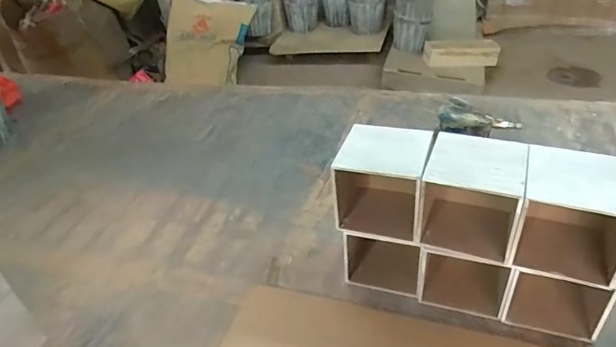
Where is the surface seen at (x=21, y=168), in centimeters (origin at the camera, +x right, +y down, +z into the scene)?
(-73.5, -1.3, 114.1)

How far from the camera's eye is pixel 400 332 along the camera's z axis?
611 millimetres

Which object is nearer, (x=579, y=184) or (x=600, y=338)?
(x=579, y=184)

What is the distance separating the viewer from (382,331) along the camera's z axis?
61.4 cm

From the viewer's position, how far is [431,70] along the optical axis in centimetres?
246.3

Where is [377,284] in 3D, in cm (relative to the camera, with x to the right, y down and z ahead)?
(10.8, 17.1, 69.3)

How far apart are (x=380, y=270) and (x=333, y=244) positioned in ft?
0.334

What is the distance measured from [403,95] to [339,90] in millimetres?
178

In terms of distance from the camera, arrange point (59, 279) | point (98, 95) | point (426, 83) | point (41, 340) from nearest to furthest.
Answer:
point (41, 340), point (59, 279), point (98, 95), point (426, 83)

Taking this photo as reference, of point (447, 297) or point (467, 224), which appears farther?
point (447, 297)

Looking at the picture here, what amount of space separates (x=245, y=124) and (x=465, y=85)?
66.58 inches

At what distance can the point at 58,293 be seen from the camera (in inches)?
30.91

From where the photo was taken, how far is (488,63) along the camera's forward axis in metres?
2.535

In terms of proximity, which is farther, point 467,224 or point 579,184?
point 467,224

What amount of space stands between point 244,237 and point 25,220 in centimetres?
55.1

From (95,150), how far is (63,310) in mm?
514

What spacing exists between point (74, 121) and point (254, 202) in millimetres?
768

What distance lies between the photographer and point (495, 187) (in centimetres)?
51.3

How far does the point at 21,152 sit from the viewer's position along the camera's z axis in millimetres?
1195

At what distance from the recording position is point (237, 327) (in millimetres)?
625

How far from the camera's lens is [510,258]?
0.541 metres

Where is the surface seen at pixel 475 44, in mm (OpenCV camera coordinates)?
(962, -741, 2555)

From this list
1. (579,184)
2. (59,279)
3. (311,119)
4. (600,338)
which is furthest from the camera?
(311,119)
